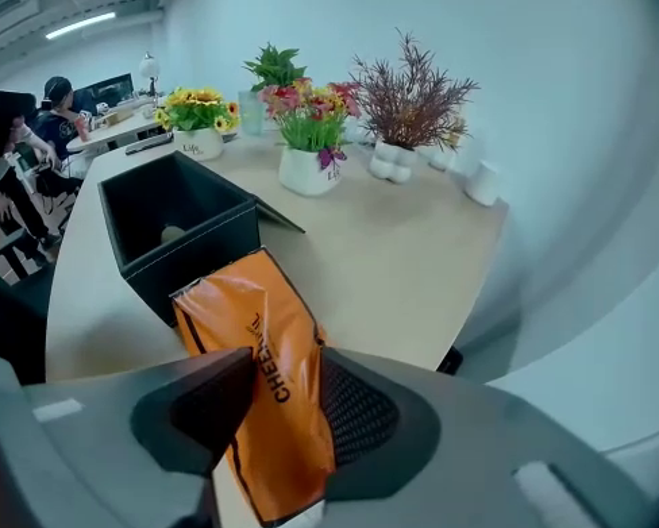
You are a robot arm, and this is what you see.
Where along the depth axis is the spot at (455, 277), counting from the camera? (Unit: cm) Approximately 27.7 cm.
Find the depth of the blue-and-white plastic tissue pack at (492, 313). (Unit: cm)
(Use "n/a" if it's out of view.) n/a
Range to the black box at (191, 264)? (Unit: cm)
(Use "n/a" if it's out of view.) Approximately 14.0 cm.
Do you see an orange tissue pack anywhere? Yes.
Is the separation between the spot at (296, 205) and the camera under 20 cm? No.
